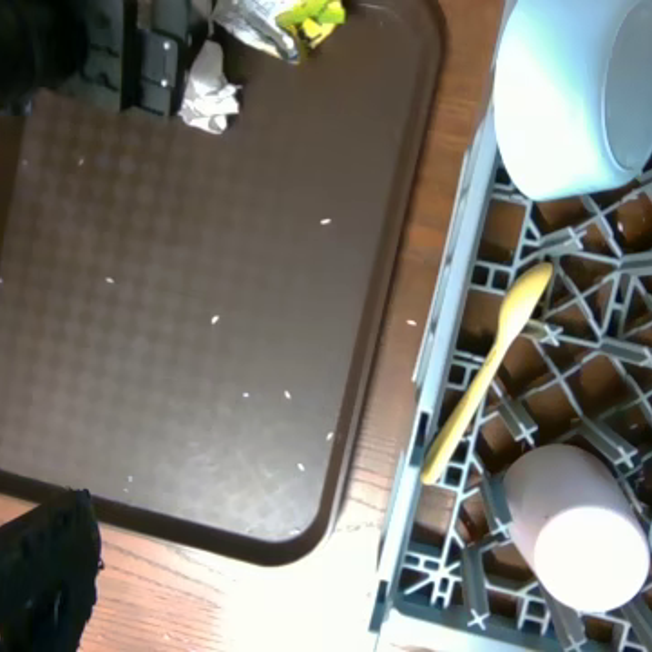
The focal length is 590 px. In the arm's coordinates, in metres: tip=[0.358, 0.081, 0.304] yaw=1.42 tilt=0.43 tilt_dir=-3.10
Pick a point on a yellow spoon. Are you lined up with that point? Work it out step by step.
Yellow spoon: at (522, 296)
Spot straight below the gripper: (417, 370)
Gap right in the picture ≈ 0.065 m
Gap up in the picture ≈ 0.048 m
Picture right, in the arm's axes = (cos(yaw), sin(yaw)) = (cos(1.42), sin(1.42)) = (0.150, 0.989)
Picture up, in the arm's axes = (-sin(yaw), cos(yaw)) = (-0.989, 0.150)
Move = gap right · picture right + gap up · picture up = 0.065 · (0.150, 0.989) + 0.048 · (-0.989, 0.150) = (-0.038, 0.071) m
Goal = tip + move = (0.358, 0.081) + (-0.038, 0.071) = (0.320, 0.152) m
Length of the move = √((-0.038)² + 0.071²) = 0.081 m
Lined up (within 0.02 m)? 0.081 ≥ 0.02, so no
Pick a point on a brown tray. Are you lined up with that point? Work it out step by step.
Brown tray: at (182, 413)
Spot straight below the gripper: (417, 370)
Gap right in the picture ≈ -0.169 m
Gap up in the picture ≈ -0.034 m
Picture right, in the arm's axes = (cos(yaw), sin(yaw)) = (cos(1.42), sin(1.42)) = (0.150, 0.989)
Picture up, in the arm's axes = (-sin(yaw), cos(yaw)) = (-0.989, 0.150)
Move = gap right · picture right + gap up · picture up = -0.169 · (0.150, 0.989) + (-0.034) · (-0.989, 0.150) = (0.008, -0.172) m
Goal = tip + move = (0.358, 0.081) + (0.008, -0.172) = (0.366, -0.091) m
Length of the move = √(0.008² + (-0.172)²) = 0.172 m
Lined up (within 0.02 m)? 0.172 ≥ 0.02, so no
